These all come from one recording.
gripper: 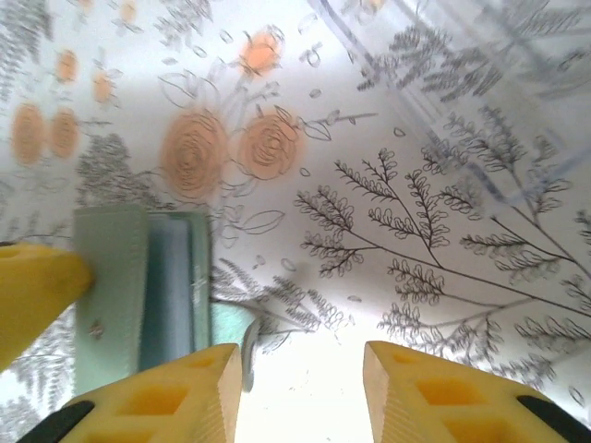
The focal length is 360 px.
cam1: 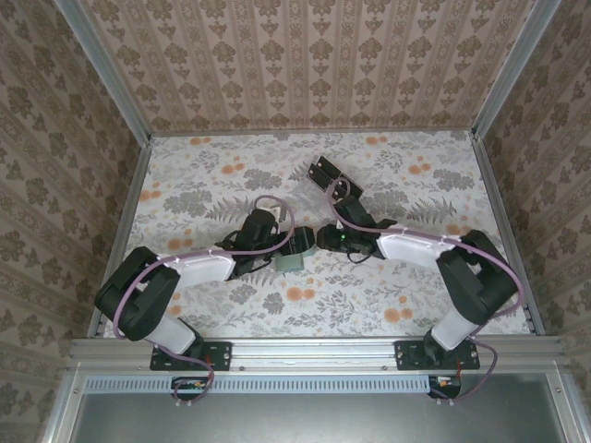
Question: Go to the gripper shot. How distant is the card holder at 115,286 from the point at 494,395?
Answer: 13.9 cm.

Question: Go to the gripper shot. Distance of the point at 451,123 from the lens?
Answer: 11.4 cm.

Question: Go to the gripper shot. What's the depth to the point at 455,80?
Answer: 11.3 cm.

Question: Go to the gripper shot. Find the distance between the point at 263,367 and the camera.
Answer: 15.0 cm.

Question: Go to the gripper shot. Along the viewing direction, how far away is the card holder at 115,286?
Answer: 14.7 cm.

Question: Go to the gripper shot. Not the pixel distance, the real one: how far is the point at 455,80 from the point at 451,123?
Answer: 1.4 cm.

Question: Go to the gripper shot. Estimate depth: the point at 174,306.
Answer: 15.7 cm.

